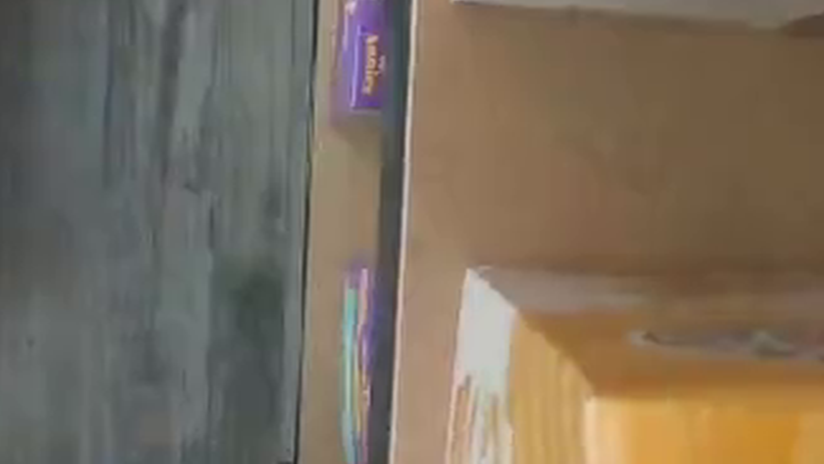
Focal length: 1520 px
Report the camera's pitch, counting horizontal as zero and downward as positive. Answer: 84°
